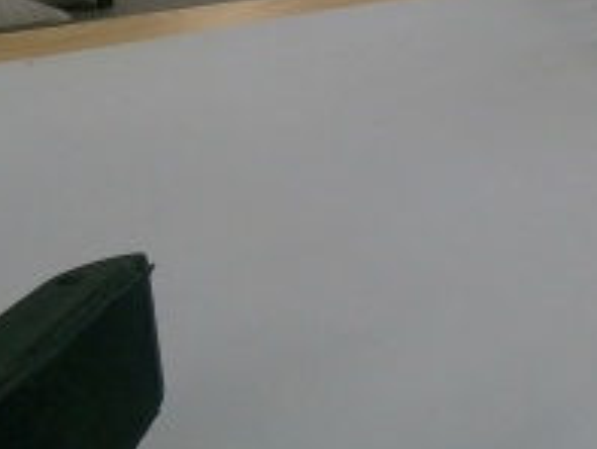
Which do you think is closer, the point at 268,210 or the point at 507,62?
the point at 268,210

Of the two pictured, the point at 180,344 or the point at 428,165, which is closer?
the point at 180,344

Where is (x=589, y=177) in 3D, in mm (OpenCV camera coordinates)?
(137, -22, 294)

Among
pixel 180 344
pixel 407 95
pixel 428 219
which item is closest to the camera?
pixel 180 344

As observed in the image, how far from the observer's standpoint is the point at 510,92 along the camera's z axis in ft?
1.20

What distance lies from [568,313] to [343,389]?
0.09 metres

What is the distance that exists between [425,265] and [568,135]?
137 mm

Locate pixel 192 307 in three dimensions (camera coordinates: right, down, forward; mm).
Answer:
(-35, 28, 232)

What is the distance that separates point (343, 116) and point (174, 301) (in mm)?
150

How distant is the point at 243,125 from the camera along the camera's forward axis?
33.3cm

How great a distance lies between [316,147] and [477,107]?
99 millimetres

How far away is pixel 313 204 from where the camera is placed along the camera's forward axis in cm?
28.0

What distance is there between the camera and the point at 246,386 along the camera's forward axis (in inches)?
8.05

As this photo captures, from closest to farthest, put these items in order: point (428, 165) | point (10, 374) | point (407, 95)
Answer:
1. point (10, 374)
2. point (428, 165)
3. point (407, 95)

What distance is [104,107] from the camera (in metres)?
0.35

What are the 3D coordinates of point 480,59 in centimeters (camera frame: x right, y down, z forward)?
(11.4, -10.4, 40.3)

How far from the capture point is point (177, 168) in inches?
11.88

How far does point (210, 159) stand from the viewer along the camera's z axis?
30.8 cm

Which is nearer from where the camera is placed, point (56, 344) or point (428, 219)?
point (56, 344)

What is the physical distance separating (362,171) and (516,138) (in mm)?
87

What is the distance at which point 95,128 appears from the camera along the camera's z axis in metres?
0.33

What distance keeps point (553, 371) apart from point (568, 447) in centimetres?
2.9

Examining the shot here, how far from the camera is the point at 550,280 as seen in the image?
238 mm
